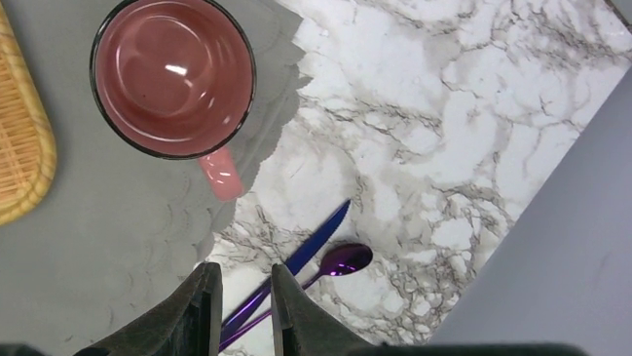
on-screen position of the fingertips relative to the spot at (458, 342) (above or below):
above
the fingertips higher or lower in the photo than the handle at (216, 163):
lower
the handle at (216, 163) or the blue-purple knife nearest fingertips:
the handle
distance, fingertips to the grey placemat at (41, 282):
280 mm
